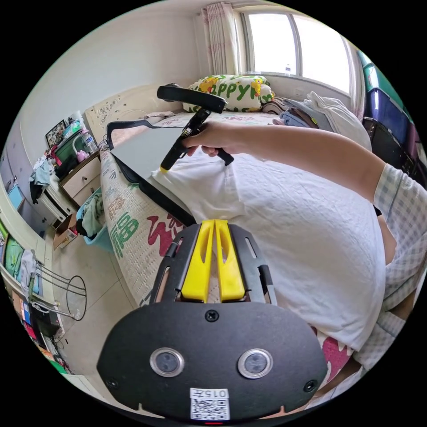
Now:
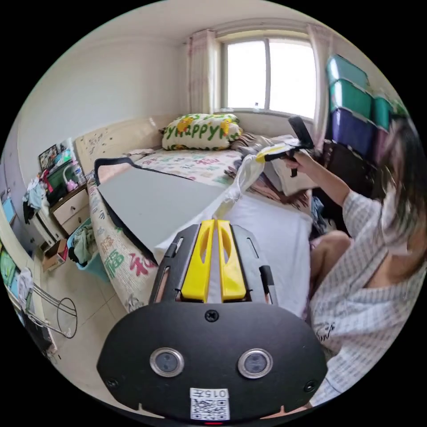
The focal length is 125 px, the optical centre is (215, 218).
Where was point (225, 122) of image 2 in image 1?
[256, 82]
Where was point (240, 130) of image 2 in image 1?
[272, 93]
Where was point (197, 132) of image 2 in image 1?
[224, 91]
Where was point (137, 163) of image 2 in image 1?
[155, 124]
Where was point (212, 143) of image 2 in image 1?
[242, 104]
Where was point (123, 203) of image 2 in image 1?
[141, 157]
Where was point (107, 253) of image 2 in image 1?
[114, 219]
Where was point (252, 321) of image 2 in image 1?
on the gripper
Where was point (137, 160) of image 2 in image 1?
[155, 122]
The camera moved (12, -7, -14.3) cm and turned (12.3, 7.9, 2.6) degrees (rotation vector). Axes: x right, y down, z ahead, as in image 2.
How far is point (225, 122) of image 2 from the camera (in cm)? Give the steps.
Same point in image 1: (256, 82)
Lens distortion: too large to triangulate
Depth by eye ≈ 124.7 cm
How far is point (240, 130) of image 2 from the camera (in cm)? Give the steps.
Same point in image 1: (272, 93)
Lens distortion: too large to triangulate
Depth by eye ≈ 141.9 cm
